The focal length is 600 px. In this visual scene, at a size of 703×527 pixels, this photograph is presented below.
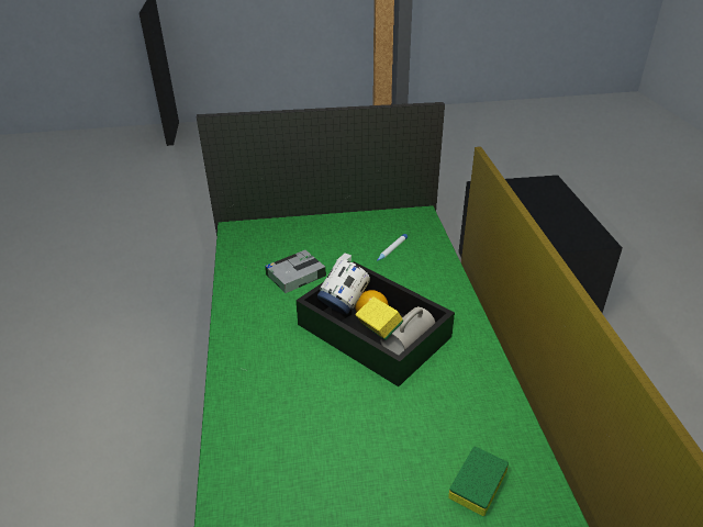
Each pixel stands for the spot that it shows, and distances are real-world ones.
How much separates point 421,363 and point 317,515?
40.4 centimetres

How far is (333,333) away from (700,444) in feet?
4.783

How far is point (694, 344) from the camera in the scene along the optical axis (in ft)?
7.766

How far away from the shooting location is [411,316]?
4.179 feet

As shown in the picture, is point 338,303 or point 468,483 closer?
point 468,483

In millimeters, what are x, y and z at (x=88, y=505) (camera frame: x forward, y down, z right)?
(1853, 733, -795)

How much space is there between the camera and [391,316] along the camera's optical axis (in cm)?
126.3

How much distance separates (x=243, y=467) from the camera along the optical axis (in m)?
1.104

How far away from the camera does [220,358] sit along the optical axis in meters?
1.331

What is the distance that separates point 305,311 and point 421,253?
432mm

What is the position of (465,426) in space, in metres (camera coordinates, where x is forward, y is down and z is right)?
(1.167, 0.320, 0.223)

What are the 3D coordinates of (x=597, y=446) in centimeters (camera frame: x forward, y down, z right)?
(118.6, 36.9, 49.5)

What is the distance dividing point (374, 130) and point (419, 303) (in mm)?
565

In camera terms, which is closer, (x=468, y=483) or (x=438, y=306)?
(x=468, y=483)

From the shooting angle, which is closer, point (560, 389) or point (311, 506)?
point (311, 506)

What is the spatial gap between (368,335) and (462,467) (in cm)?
40.8

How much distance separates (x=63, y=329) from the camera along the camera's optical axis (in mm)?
2498

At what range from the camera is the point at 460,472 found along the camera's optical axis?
105.1 centimetres

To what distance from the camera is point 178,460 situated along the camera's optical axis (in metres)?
1.976

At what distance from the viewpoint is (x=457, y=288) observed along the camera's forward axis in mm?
1520

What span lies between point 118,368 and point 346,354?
52.43 inches
